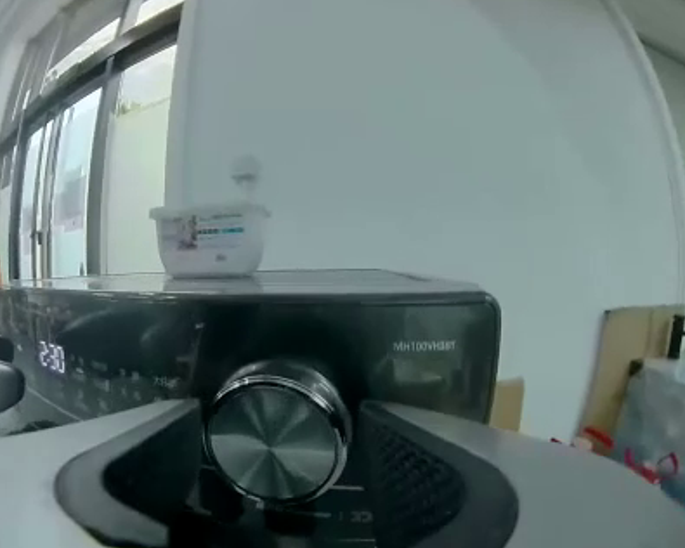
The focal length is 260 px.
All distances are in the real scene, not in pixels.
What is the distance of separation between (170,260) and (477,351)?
341 millimetres

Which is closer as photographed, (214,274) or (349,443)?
(349,443)

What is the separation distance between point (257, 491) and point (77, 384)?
0.140m

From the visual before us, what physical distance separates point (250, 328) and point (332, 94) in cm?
101.2

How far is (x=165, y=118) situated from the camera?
49.47 inches

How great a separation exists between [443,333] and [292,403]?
7.1 centimetres

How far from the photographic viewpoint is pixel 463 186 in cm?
84.6

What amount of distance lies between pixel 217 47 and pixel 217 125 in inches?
17.13

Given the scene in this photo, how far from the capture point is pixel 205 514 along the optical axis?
0.344 feet

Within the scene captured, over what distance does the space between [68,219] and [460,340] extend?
256.5 centimetres

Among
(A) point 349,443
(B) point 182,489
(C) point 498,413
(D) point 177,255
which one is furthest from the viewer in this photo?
(C) point 498,413

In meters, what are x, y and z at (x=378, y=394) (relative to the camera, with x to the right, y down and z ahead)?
(0.017, 0.053, 0.112)

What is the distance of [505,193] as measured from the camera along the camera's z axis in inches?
32.88

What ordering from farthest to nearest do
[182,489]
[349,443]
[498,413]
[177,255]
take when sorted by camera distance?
[498,413], [177,255], [349,443], [182,489]

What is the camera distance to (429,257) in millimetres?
865

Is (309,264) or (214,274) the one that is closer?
(214,274)

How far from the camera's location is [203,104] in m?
0.894

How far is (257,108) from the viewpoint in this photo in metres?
0.882

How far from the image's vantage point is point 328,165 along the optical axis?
875 millimetres

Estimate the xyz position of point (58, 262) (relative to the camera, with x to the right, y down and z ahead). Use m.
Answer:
(-2.336, -0.104, 1.377)

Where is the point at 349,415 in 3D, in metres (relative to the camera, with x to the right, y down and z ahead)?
(0.005, 0.067, 0.117)

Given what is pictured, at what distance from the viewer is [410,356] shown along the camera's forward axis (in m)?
0.115

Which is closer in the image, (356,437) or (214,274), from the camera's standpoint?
(356,437)
